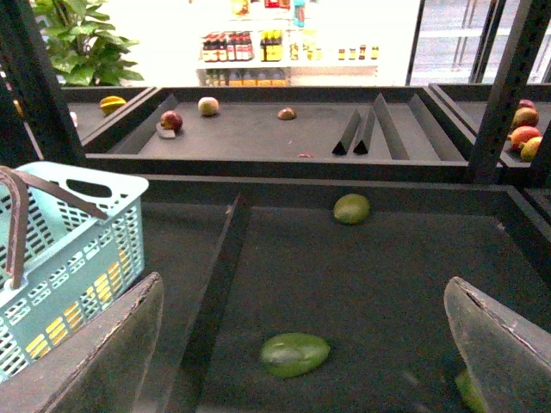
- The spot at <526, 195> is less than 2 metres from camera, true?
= Yes.
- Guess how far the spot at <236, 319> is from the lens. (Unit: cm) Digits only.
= 58.5
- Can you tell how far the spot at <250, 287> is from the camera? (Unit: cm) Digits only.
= 64.8
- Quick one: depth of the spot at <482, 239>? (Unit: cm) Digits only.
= 74.4
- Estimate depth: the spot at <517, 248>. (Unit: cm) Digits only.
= 71.4
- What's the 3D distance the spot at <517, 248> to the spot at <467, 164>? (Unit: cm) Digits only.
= 22.0
